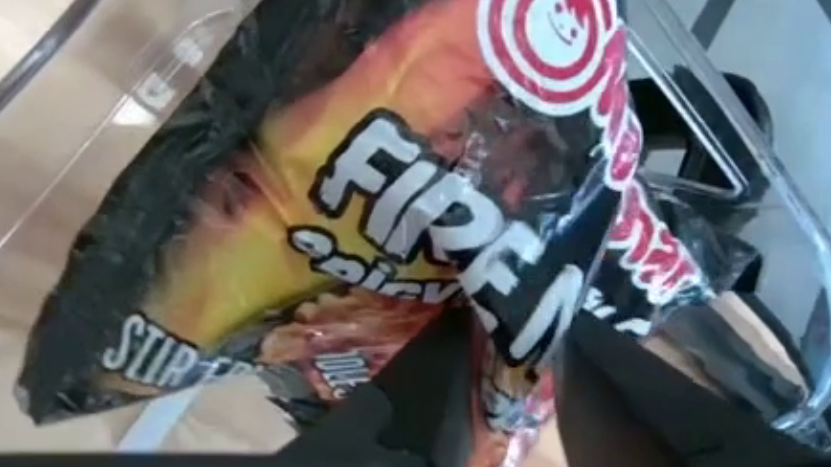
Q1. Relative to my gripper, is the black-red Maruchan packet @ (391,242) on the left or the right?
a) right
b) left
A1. b

